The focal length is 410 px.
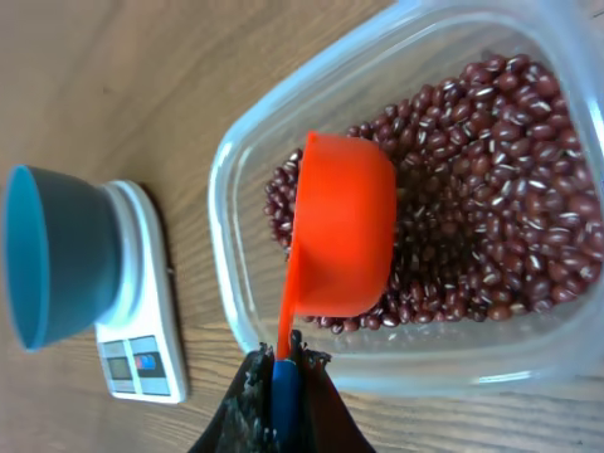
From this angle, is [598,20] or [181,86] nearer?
[598,20]

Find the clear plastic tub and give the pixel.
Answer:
(242, 150)

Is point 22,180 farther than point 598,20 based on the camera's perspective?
Yes

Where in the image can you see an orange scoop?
[342,227]

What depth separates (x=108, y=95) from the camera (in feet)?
1.58

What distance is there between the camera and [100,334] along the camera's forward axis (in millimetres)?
446

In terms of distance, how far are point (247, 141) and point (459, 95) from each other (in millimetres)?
91

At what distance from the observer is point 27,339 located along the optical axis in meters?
0.38

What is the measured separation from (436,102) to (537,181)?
4.8 cm

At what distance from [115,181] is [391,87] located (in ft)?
1.08

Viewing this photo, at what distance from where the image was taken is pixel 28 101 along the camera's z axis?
63.9cm

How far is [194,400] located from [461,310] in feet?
0.91

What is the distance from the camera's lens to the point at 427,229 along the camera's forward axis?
0.17 m

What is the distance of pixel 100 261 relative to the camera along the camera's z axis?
33.9 centimetres

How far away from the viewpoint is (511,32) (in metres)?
0.13

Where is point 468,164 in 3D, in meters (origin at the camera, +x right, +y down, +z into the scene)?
(0.062, -0.023, 0.153)

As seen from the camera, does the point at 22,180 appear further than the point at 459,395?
Yes

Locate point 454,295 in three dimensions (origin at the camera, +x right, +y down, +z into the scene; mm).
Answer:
(60, 27, 161)

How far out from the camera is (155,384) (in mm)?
369
